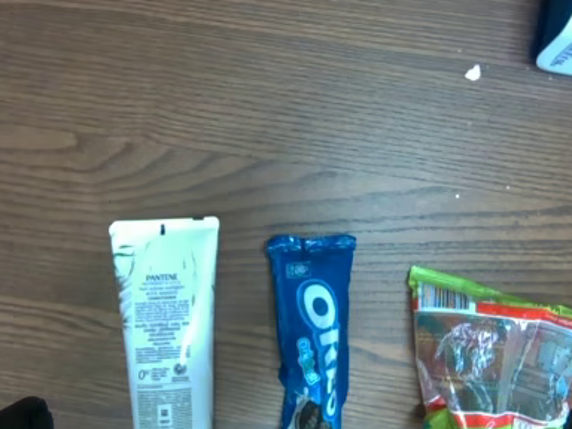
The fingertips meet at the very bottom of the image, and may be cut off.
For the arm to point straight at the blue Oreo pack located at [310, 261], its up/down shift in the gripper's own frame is 2.9 in down.
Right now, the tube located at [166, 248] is 10.4 in from the gripper tips.
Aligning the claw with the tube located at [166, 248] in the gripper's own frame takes 3.7 in left and 2.8 in down.
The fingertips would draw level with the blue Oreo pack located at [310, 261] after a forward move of 8.8 in.
